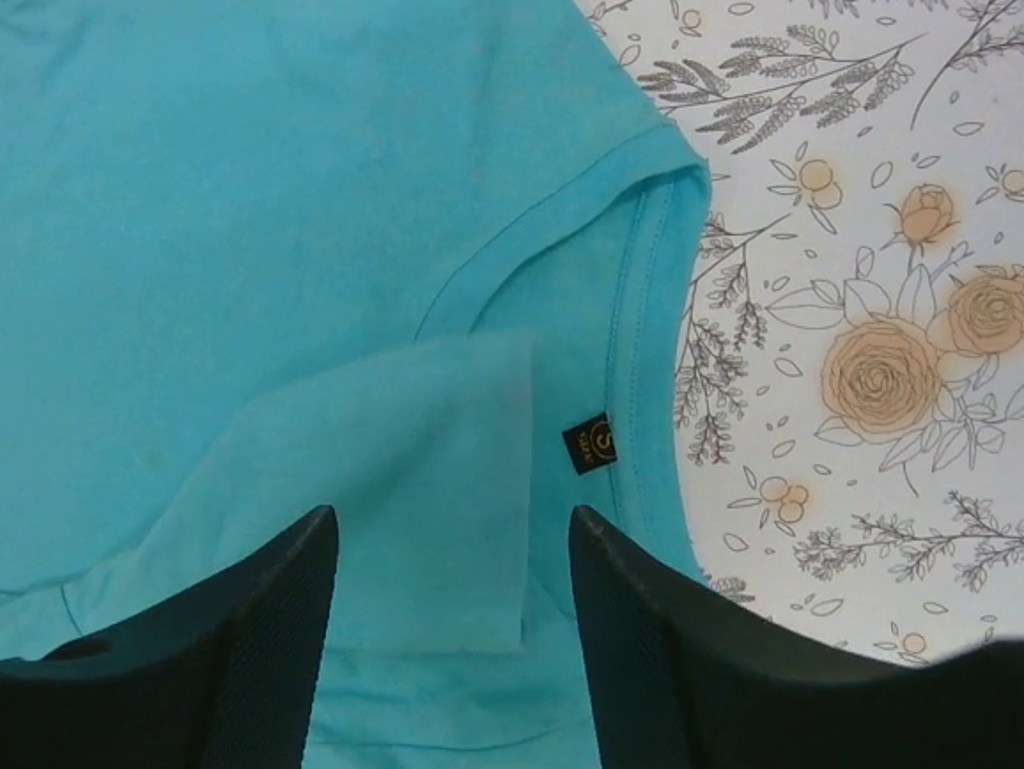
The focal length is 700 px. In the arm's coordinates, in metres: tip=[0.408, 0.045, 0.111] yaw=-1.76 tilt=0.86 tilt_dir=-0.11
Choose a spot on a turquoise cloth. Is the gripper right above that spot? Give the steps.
Turquoise cloth: at (241, 264)
Spot straight below the gripper: (479, 481)
Gap right in the picture ≈ -0.085 m
Gap up in the picture ≈ 0.077 m
Picture right, in the arm's axes = (cos(yaw), sin(yaw)) = (cos(-1.76), sin(-1.76)) = (-0.188, -0.982)
Picture up, in the arm's axes = (-sin(yaw), cos(yaw)) = (0.982, -0.188)
Move = gap right × picture right + gap up × picture up = -0.085 × (-0.188, -0.982) + 0.077 × (0.982, -0.188) = (0.092, 0.069) m
New position = tip + move = (0.408, 0.045) + (0.092, 0.069) = (0.500, 0.114) m
Length of the move = √(0.092² + 0.069²) = 0.115 m
Lined up (within 0.02 m)? 0.115 ≥ 0.02, so no
